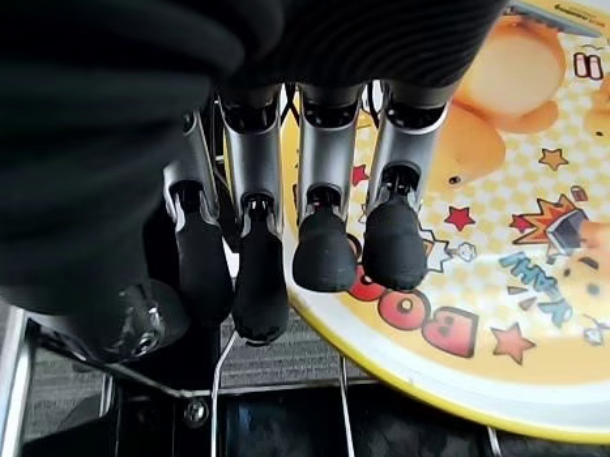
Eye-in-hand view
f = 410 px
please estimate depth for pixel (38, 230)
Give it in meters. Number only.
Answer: 0.071
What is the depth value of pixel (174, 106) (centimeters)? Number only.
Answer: 7.2
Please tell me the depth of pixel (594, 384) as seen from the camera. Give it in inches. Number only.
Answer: 6.0
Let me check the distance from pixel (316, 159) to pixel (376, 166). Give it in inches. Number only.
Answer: 0.8
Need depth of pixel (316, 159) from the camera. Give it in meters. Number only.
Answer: 0.138
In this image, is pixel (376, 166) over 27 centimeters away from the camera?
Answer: nope
